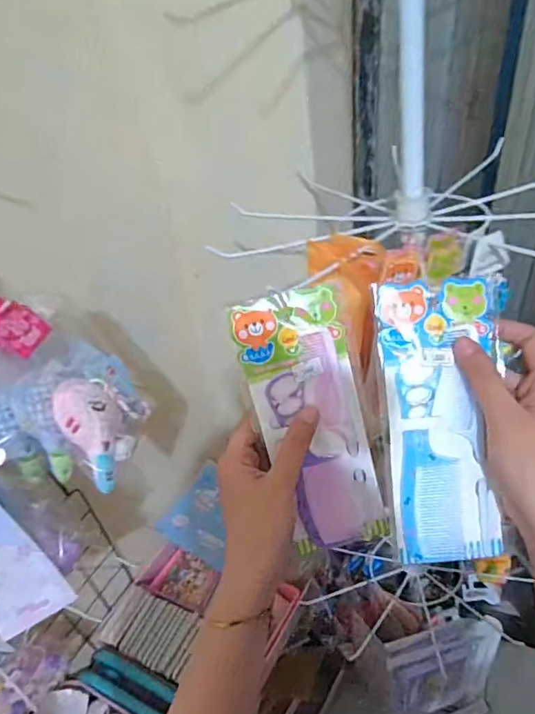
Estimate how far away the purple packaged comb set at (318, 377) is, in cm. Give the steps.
Edge pixels: (279, 293), (340, 548)
Physical size ≈ 19.0 cm
Apparent size = sqrt((340 - 279)^2 + (548 - 293)^2) = 262 px
Focal length ≈ 540 px
Distance from the camera = focal length * physical size / apparent size = 540 * 19.0 / 262 = 39.2 cm
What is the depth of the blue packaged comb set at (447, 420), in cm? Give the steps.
Edge pixels: (440, 282), (438, 564)
Physical size ≈ 19.2 cm
Apparent size = sqrt((440 - 438)^2 + (564 - 282)^2) = 282 px
Distance from the camera = focal length * physical size / apparent size = 540 * 19.2 / 282 = 36.8 cm
